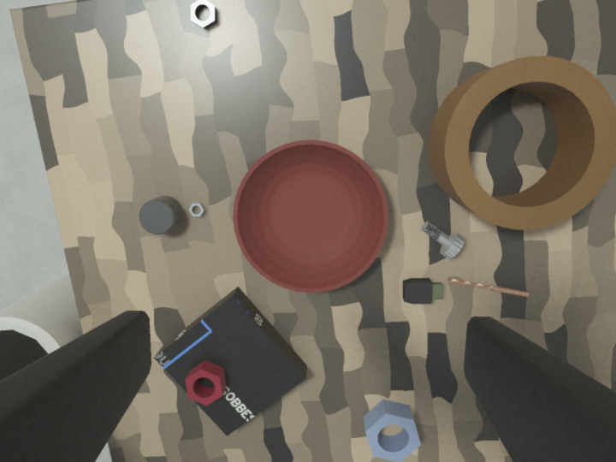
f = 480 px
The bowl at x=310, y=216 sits 0.353m from the camera.
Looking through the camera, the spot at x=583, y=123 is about 0.301m away.
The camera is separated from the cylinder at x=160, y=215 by 0.338m.
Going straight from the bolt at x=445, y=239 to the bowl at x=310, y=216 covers 0.098m.
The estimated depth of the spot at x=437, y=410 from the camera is 0.387m.
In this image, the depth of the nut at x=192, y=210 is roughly 0.356m.
